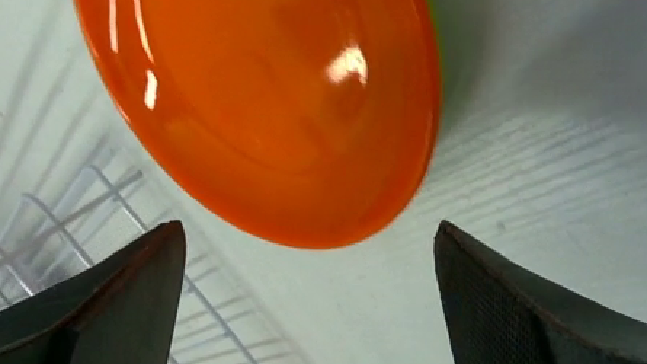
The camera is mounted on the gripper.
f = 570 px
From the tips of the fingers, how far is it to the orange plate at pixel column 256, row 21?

7.0 centimeters.

